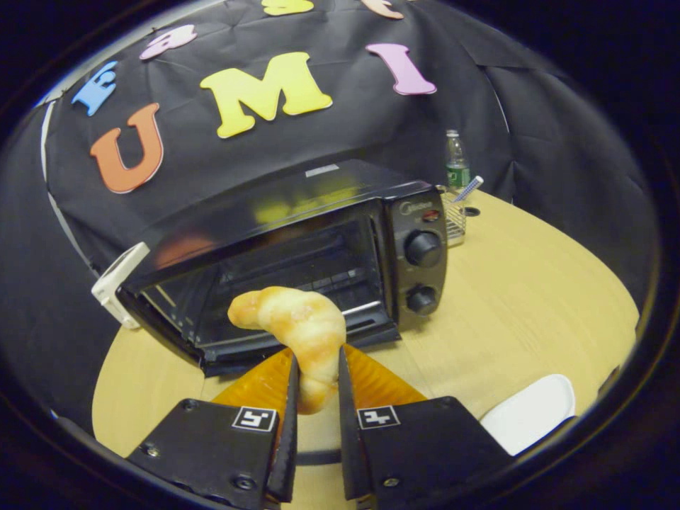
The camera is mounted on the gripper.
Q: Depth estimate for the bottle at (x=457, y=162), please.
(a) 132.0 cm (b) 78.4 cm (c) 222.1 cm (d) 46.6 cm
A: d
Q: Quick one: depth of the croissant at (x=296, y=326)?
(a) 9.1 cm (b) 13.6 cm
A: b
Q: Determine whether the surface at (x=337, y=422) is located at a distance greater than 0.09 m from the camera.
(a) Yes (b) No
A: a
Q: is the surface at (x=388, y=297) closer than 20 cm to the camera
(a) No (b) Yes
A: a
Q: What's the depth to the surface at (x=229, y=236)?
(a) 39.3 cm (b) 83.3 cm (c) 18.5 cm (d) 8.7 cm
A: c
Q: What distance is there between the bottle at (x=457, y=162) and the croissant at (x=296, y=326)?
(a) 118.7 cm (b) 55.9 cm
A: b
